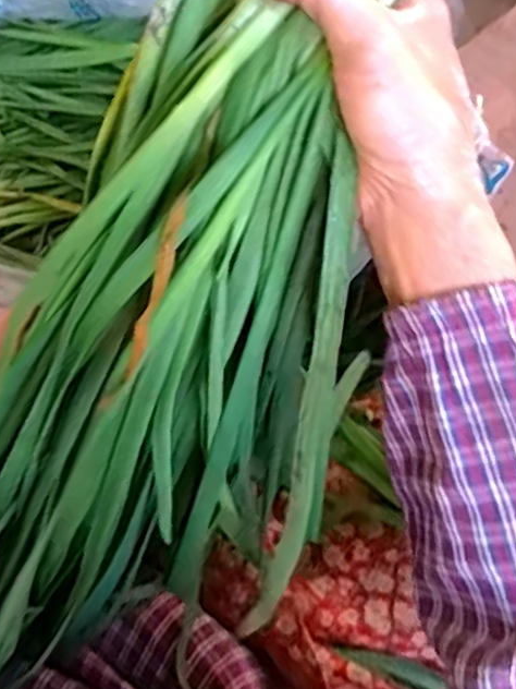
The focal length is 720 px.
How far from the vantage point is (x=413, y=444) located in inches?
11.62

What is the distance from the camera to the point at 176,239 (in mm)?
241

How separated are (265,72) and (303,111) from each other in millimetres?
20

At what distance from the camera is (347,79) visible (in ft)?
0.762

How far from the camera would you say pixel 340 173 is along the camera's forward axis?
0.849 feet

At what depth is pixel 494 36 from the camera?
54.2cm

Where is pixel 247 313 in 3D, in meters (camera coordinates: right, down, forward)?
(-0.004, -0.014, 0.280)

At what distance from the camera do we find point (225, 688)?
15.87 inches

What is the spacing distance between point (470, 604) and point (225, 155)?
180mm

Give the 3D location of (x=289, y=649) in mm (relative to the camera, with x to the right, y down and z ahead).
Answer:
(16, 150, 416)

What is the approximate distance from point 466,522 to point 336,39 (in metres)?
0.171

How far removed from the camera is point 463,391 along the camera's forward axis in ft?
0.848

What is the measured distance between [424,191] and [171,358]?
107 millimetres

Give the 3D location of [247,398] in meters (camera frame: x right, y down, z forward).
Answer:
(-0.004, 0.019, 0.312)

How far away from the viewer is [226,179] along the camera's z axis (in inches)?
9.50

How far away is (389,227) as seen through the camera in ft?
0.847
